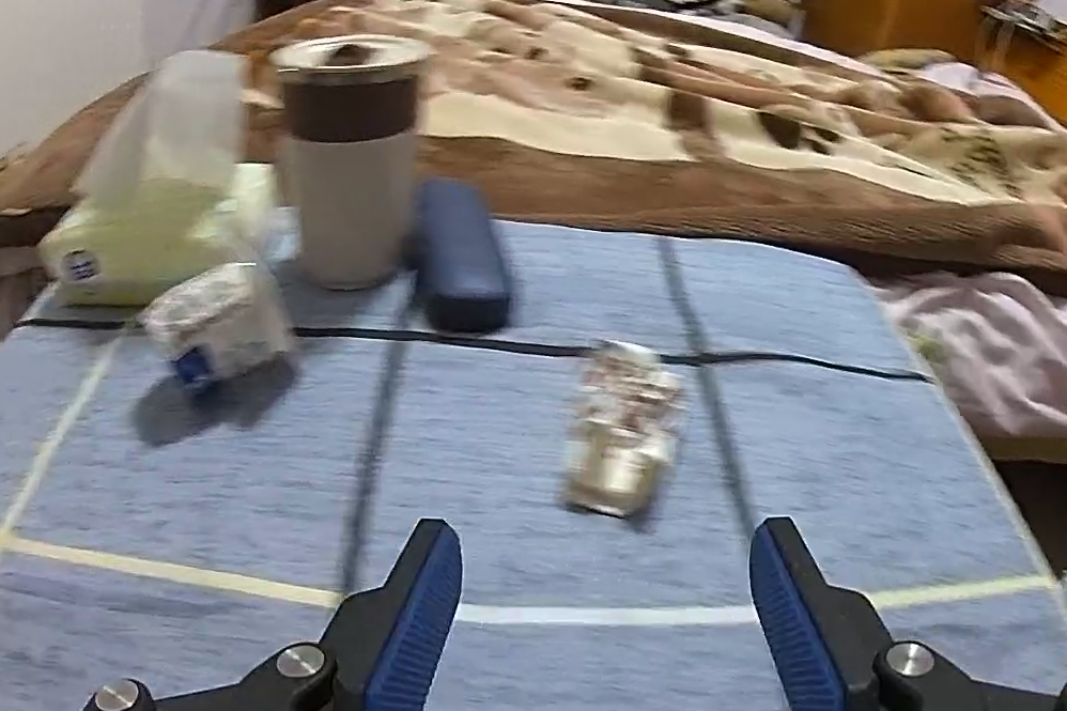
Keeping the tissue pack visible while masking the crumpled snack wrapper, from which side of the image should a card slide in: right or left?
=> Right
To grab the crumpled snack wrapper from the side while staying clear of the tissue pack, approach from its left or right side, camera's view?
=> Right
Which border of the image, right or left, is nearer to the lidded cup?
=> Left
